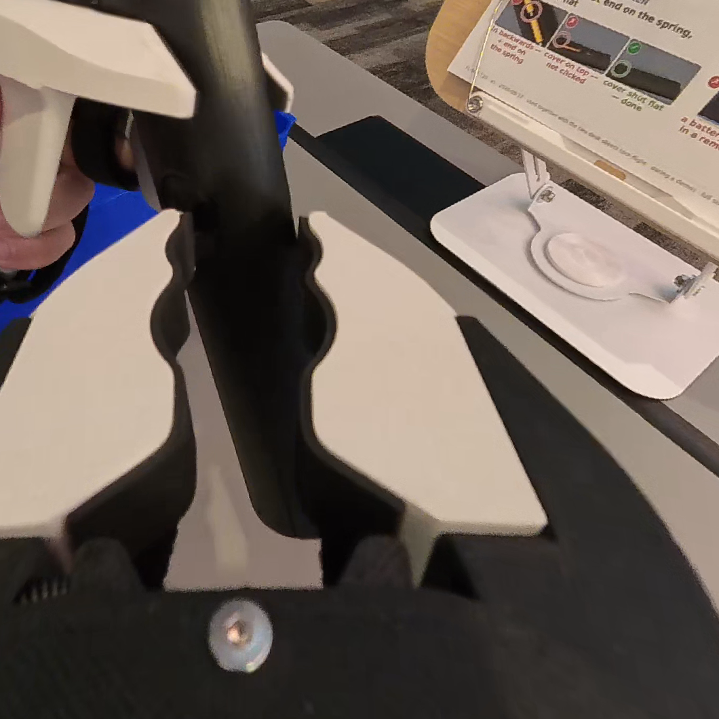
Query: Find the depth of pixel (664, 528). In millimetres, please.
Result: 76mm
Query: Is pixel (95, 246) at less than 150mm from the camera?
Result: nope
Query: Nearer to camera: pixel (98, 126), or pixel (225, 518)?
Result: pixel (98, 126)
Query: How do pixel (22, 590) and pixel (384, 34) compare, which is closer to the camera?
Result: pixel (22, 590)
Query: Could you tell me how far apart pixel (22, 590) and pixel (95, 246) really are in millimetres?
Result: 337mm
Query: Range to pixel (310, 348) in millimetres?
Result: 111mm
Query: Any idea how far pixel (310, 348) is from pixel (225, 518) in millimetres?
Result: 253mm
